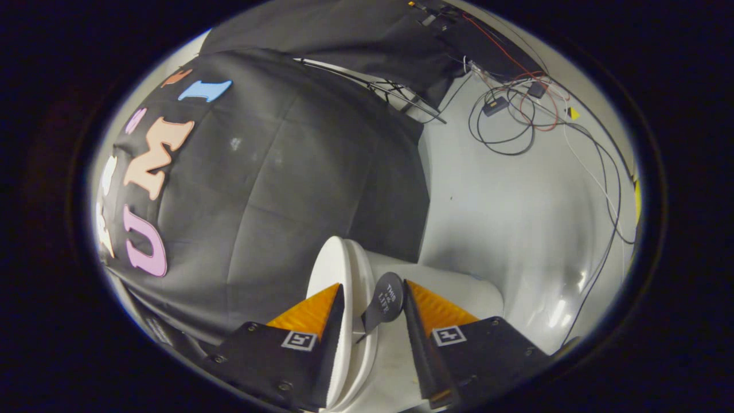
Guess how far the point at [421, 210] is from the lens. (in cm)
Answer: That's 72.2 cm.
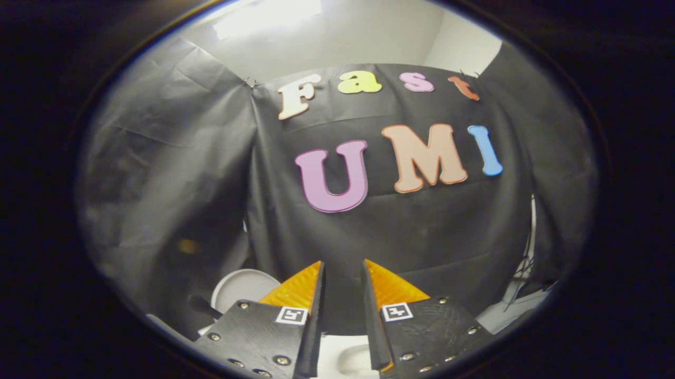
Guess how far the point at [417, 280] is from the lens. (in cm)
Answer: That's 55.8 cm.
